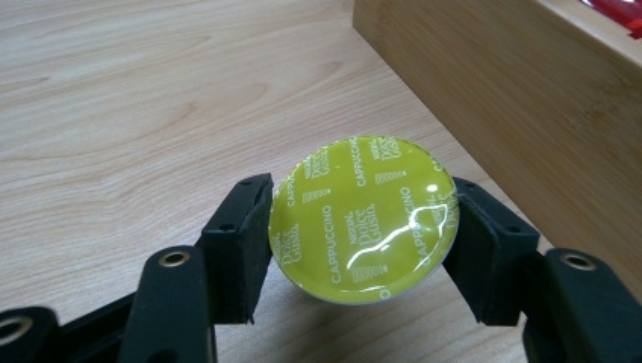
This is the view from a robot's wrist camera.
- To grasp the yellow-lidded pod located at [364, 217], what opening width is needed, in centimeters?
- About 4.5 centimeters.
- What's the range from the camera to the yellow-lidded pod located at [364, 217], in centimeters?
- Its depth is about 7.6 centimeters.
